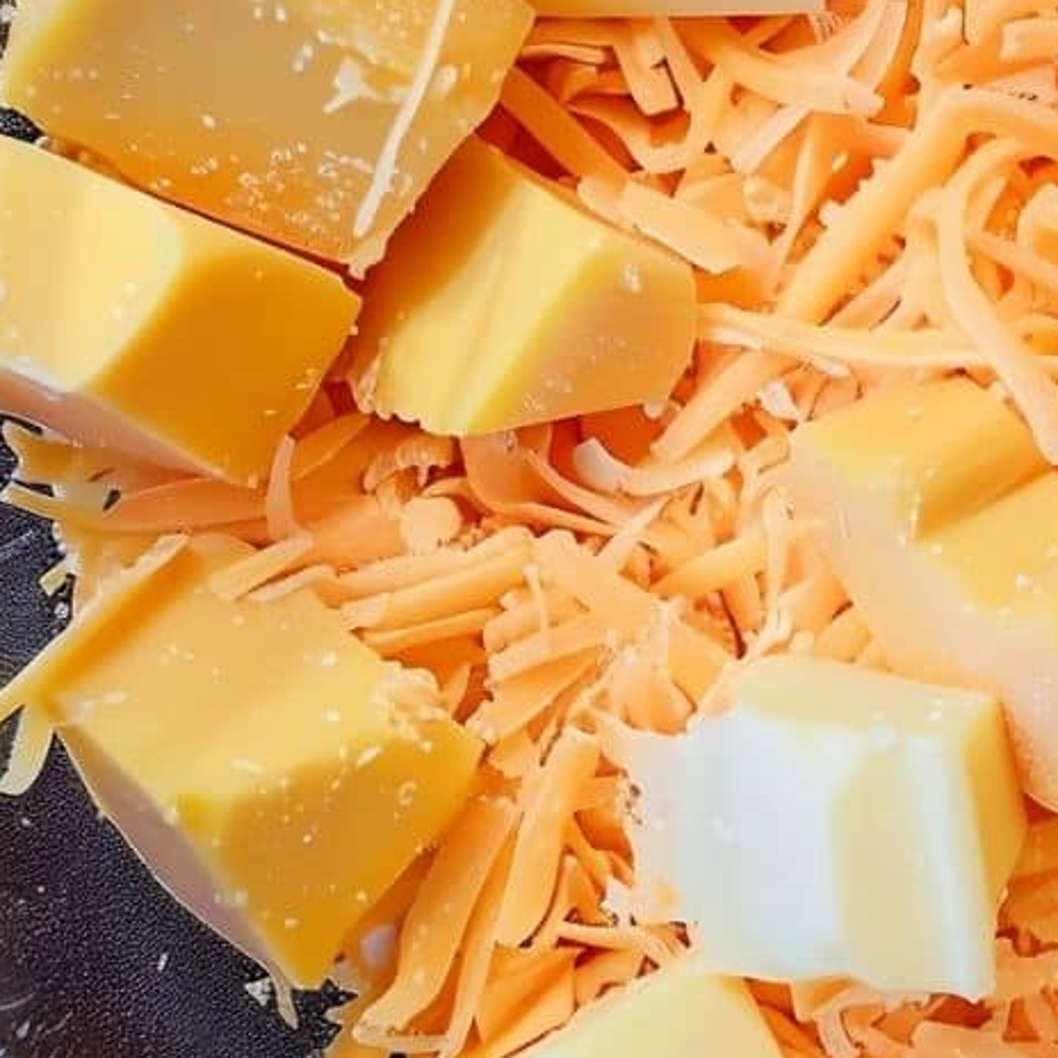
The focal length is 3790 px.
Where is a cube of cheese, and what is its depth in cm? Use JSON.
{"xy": [240, 749], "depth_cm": 30.4}
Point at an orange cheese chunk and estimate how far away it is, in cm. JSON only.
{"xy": [256, 23], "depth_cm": 30.3}
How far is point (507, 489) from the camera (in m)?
0.321
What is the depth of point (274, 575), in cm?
31.6
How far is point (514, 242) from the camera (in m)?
0.313
